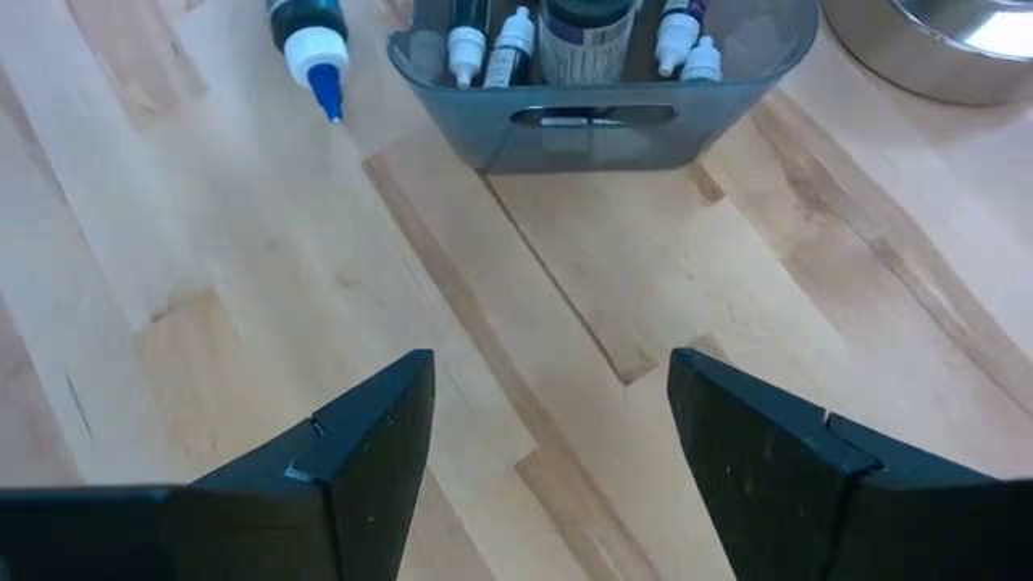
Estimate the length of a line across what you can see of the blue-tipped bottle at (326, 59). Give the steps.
Actual size ≈ 2.7 cm
Opposite edges: (286, 62), (349, 58)
Apparent size = √((349 − 286)² + (62 − 58)²) = 63 px
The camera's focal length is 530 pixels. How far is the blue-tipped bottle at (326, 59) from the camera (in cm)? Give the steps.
Distance from the camera = focal length × actual size / apparent size = 530 × 2.7 / 63 = 22.7 cm
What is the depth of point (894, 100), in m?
0.241
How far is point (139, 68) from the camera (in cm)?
27.0
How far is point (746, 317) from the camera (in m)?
0.226
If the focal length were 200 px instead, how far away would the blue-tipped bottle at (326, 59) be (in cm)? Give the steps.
Distance from the camera = focal length × actual size / apparent size = 200 × 2.7 / 63 = 8.6 cm
